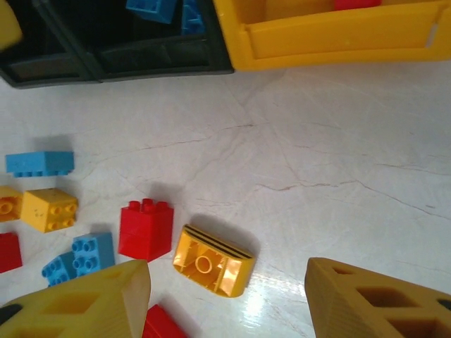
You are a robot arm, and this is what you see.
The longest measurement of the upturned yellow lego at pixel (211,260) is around 6.0 centimetres.
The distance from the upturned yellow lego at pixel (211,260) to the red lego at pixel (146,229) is 5.6 centimetres.
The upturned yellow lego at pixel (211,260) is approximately 3.6 centimetres in width.
